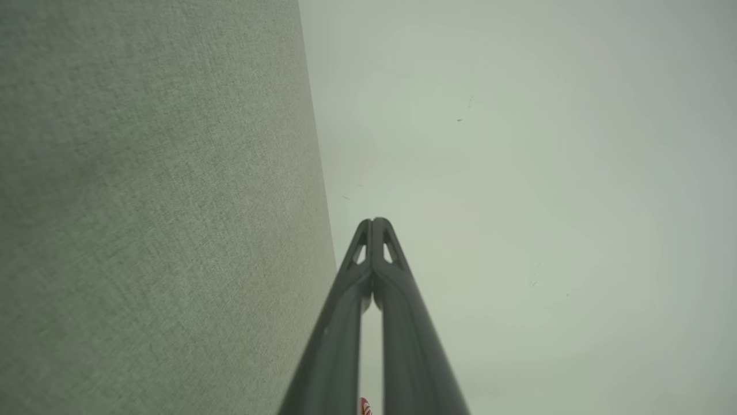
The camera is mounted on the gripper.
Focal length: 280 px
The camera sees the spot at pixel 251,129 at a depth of 240 mm.
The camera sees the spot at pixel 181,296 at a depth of 166 mm.
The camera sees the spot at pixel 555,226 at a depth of 593 mm.
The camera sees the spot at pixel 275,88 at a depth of 287 mm.
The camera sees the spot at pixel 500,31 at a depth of 476 mm.
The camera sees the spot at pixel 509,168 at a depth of 552 mm.
